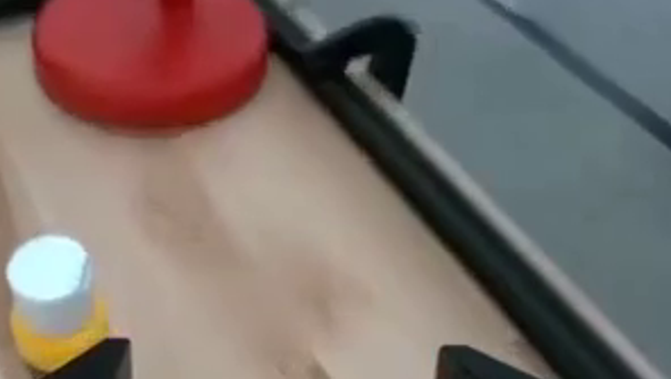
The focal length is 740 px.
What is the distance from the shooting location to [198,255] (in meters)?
0.365

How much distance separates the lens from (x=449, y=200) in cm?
39.8

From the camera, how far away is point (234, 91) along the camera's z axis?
0.439 meters

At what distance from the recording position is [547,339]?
13.83 inches

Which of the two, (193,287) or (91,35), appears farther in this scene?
(91,35)

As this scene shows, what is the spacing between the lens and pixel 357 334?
34.7 centimetres

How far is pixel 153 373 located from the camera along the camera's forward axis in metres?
0.314

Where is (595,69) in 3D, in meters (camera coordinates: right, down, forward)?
(0.696, -0.324, 2.190)

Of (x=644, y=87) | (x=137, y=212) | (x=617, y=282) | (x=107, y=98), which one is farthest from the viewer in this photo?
(x=644, y=87)

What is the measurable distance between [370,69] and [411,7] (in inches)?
73.98

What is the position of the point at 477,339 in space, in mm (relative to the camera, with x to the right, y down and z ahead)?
(65, 71, 357)

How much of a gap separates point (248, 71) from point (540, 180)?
4.828 ft

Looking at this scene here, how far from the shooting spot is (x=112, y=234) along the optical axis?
366 mm

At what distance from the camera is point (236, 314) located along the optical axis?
344mm

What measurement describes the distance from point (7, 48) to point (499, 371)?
0.449 m

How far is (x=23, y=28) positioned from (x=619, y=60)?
2.026 meters

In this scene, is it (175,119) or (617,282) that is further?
(617,282)

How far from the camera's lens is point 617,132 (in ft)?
6.529

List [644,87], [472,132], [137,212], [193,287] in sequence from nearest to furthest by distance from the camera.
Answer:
[193,287]
[137,212]
[472,132]
[644,87]

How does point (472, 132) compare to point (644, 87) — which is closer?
point (472, 132)

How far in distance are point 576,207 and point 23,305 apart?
5.499 feet

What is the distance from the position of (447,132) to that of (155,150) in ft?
5.037

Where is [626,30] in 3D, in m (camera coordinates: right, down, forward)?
(0.836, -0.459, 2.359)
